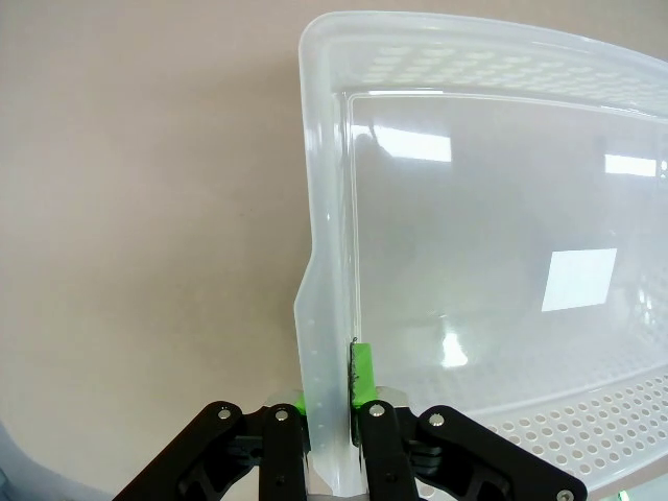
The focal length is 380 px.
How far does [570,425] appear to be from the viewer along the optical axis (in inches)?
7.27

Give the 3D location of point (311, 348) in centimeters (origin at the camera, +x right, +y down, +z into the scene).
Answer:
(-0.6, 2.6, 10.6)

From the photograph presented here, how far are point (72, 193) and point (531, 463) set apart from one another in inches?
10.57

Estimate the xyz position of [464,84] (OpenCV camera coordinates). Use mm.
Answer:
(58, -75, 147)

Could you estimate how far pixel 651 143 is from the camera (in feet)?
0.537

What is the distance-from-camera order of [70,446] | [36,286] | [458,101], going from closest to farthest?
[458,101]
[36,286]
[70,446]

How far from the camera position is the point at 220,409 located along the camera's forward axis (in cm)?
10.2

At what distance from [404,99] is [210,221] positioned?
12.1cm

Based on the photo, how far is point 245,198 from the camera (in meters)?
0.196

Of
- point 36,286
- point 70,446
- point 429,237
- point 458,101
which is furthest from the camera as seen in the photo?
point 70,446

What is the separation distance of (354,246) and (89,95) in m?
0.183

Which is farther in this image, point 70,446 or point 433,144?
point 70,446

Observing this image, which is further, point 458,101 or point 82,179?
point 82,179

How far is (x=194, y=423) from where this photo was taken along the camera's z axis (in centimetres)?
9.5

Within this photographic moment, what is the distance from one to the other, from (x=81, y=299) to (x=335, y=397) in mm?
215

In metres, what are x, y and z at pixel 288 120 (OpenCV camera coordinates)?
(-0.022, -0.068, 0.180)

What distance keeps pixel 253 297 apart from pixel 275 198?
2.36 inches

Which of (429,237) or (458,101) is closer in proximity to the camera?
(458,101)

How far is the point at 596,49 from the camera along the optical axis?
8.4cm

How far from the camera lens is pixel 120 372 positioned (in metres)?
0.247

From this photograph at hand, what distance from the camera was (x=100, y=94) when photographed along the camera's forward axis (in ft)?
0.588

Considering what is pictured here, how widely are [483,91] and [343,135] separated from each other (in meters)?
0.070

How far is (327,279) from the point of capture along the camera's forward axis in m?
0.104
